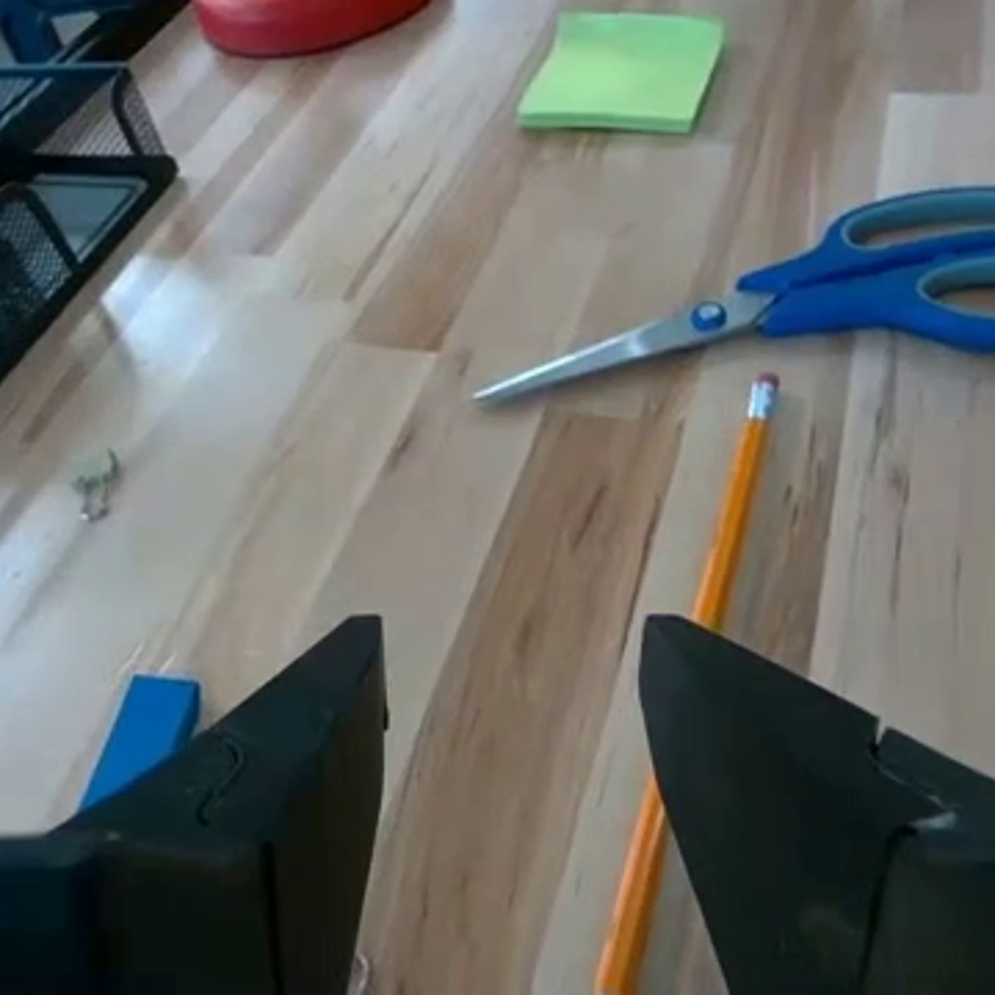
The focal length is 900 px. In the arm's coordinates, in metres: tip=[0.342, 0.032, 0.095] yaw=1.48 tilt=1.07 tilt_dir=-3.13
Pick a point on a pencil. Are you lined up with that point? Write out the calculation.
Pencil: at (623, 949)
Where the gripper would land if it went straight down: (592, 923)
Offset right in the picture ≈ 0.006 m
Offset up in the picture ≈ -0.006 m
Picture right, in the arm's axes = (cos(yaw), sin(yaw)) = (cos(1.48), sin(1.48)) = (0.091, 0.996)
Picture up, in the arm's axes = (-sin(yaw), cos(yaw)) = (-0.996, 0.091)
Move = offset right * picture right + offset up * picture up = 0.006 * (0.091, 0.996) + (-0.006) * (-0.996, 0.091) = (0.007, 0.005) m
Target = tip + move = (0.342, 0.032) + (0.007, 0.005) = (0.349, 0.037) m
Length of the move = sqrt(0.007^2 + 0.005^2) = 0.009 m
Lined up (within 0.02 m)? 0.009 < 0.02, so yes
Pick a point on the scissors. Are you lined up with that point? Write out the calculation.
Scissors: at (863, 286)
Where the gripper would land if it went straight down: (592, 923)
Offset right in the picture ≈ 0.104 m
Offset up in the picture ≈ 0.177 m
Picture right, in the arm's axes = (cos(yaw), sin(yaw)) = (cos(1.48), sin(1.48)) = (0.091, 0.996)
Picture up, in the arm's axes = (-sin(yaw), cos(yaw)) = (-0.996, 0.091)
Move = offset right * picture right + offset up * picture up = 0.104 * (0.091, 0.996) + 0.177 * (-0.996, 0.091) = (-0.167, 0.120) m
Target = tip + move = (0.342, 0.032) + (-0.167, 0.120) = (0.175, 0.152) m
Length of the move = sqrt((-0.167)^2 + 0.120^2) = 0.206 m
Lined up (within 0.02 m)? 0.206 >= 0.02, so no
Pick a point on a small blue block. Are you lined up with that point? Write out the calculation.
Small blue block: at (161, 700)
Where the gripper would land if it went straight down: (592, 923)
Offset right in the picture ≈ -0.109 m
Offset up in the picture ≈ 0.061 m
Picture right, in the arm's axes = (cos(yaw), sin(yaw)) = (cos(1.48), sin(1.48)) = (0.091, 0.996)
Picture up, in the arm's axes = (-sin(yaw), cos(yaw)) = (-0.996, 0.091)
Move = offset right * picture right + offset up * picture up = -0.109 * (0.091, 0.996) + 0.061 * (-0.996, 0.091) = (-0.071, -0.103) m
Target = tip + move = (0.342, 0.032) + (-0.071, -0.103) = (0.271, -0.071) m
Length of the move = sqrt((-0.071)^2 + (-0.103)^2) = 0.125 m
Lined up (within 0.02 m)? 0.125 >= 0.02, so no
